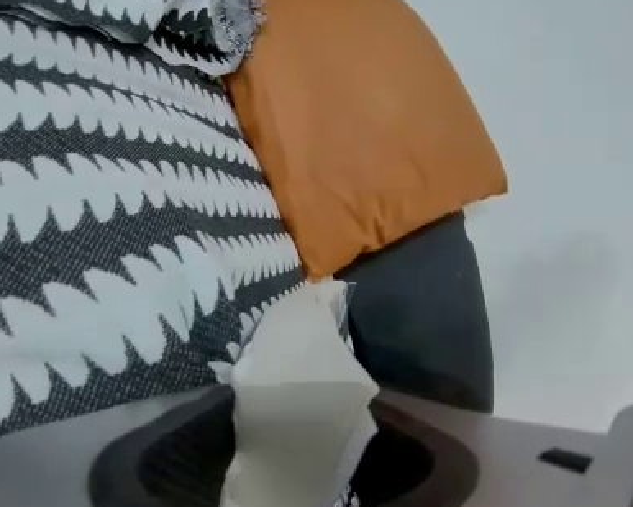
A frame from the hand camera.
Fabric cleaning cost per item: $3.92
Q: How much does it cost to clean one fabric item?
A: Cleaning one fabric item costs $3.92.
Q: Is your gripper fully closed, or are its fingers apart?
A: Fingers apart, around off-white material
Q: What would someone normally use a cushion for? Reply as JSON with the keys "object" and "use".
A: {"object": "cushion", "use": "supporting the body comfortably when sitting or leaning, and decorating seats or beds"}
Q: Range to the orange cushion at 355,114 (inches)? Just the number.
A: 11.1
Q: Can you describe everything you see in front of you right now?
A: I see a large black and white textile with jagged, zigzag-like stripes on the left, next to a plain orange cushion and a dark item beneath it. A piece of off-white material sits at my gripper at the bottom of the view. The background on the right is a plain pale surface.
